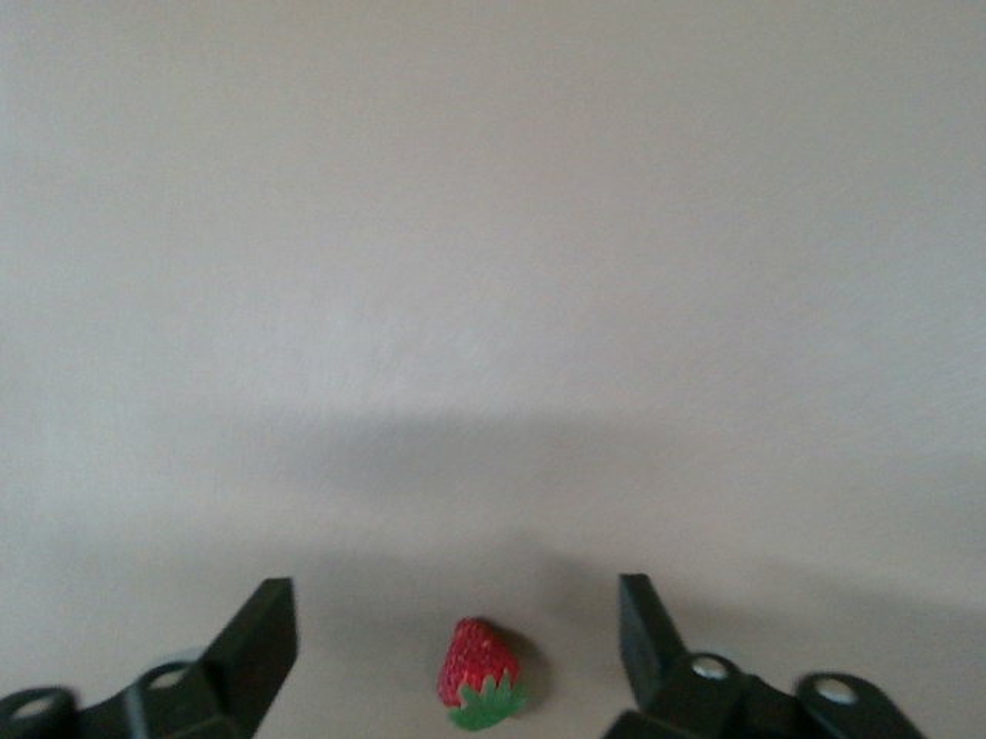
### need to line up on the strawberry at (481,675), how much each way
No need to be exact.
You'd go 6 mm to the right and 60 mm down.

### what is distance of the strawberry at (481,675) to the camera
No need to be exact.
I'd estimate 221 mm.

